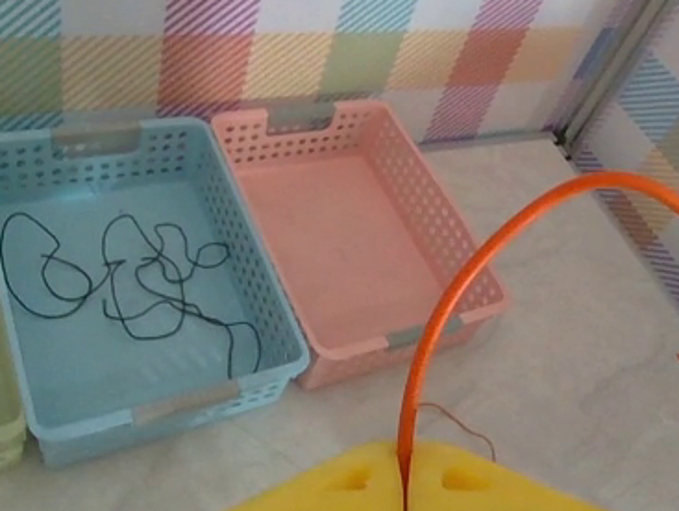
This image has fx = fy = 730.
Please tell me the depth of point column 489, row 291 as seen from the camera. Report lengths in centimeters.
Roughly 71.0 centimeters.
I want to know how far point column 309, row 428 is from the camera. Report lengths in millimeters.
Depth: 655 millimeters.
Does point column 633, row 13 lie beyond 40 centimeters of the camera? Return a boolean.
True
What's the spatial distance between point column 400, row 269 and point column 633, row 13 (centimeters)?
Estimated: 46.6 centimeters.
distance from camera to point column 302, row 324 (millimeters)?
Looks like 617 millimeters.
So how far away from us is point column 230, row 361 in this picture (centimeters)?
Approximately 67.0 centimeters.
